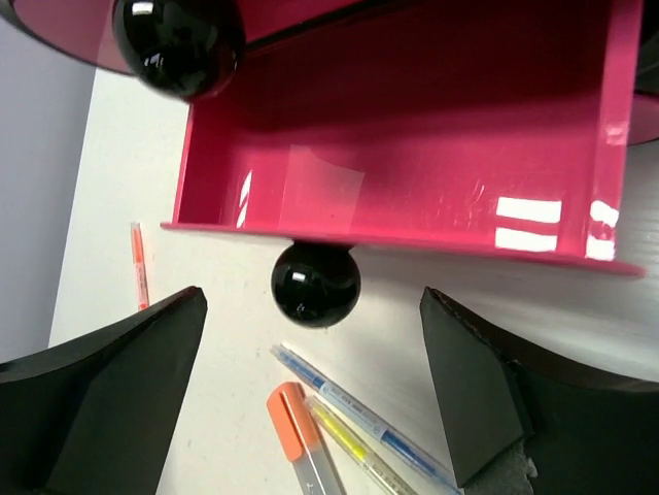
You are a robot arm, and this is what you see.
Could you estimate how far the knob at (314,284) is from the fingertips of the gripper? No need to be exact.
0.02 m
